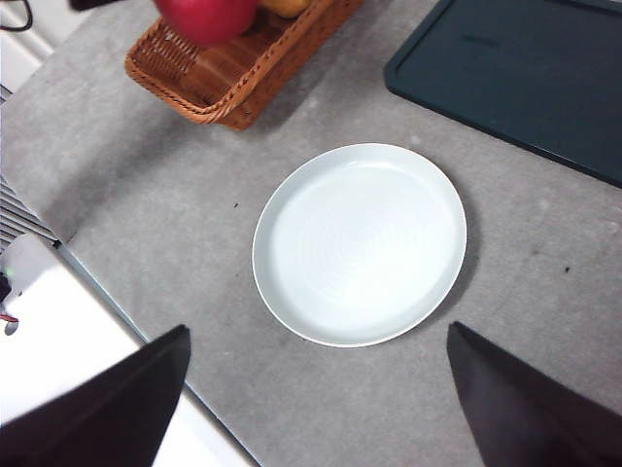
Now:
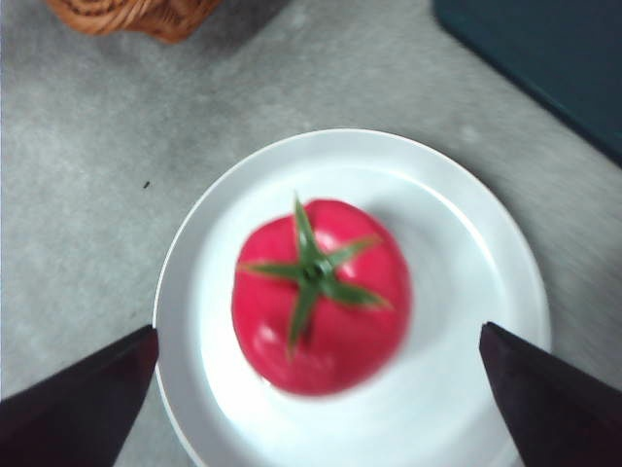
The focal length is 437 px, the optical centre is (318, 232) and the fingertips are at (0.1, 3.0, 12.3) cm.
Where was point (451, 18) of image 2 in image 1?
[395, 86]
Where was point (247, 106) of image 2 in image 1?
[290, 152]
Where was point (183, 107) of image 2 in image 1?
[252, 161]
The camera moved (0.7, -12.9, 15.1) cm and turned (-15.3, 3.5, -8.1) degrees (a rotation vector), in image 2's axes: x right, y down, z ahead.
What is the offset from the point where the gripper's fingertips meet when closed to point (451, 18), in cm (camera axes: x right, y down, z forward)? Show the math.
Same point in image 1: (395, 86)
Lens distortion: small
Without the rotation = (395, 86) rotated by (15.3, -3.5, 8.1) degrees = (407, -44)
Parallax in y = -44 - 18 = -62 px
Pixels from centre = -44 - 232 = -276 px
Depth = (focal length * move down - pixels from centre * move ahead) / parallax = (437 * (-12.9) - (-276) * 15.1) / (-62) = (-5637.3 - (-4167.6)) / (-62) = -1469.7 / (-62) = 23.7 cm
Right of the camera: about 7.1 cm
Down from the camera: about -11.5 cm
From the fingertips = (right, down, depth) - fingertips = (7.1, -11.5, 23.7) - (0.1, 3.0, 12.3) = (7.0, -14.5, 11.4) cm
Between the fingers? no
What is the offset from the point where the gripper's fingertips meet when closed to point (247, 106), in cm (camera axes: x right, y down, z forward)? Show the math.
Same point in image 1: (290, 152)
Lens distortion: small
Without the rotation = (290, 152) rotated by (15.3, -3.5, 8.1) degrees = (281, 16)
Parallax in y = 16 - 106 = -90 px
Pixels from centre = 16 - 232 = -216 px
Depth = (focal length * move down - pixels from centre * move ahead) / parallax = (437 * (-12.9) - (-216) * 15.1) / (-90) = (-5637.3 - (-3261.6)) / (-90) = -2375.7 / (-90) = 26.4 cm
Right of the camera = (x - centre x) * depth / focal length = (247 - 318) * 26.4 / 437 = -4.3 cm
Down from the camera = (y - centre y) * depth / focal length = (106 - 232) * 26.4 / 437 = -7.6 cm
From the fingertips = (right, down, depth) - fingertips = (-4.3, -7.6, 26.4) - (0.1, 3.0, 12.3) = (-4.4, -10.6, 14.1) cm
Between the fingers? no
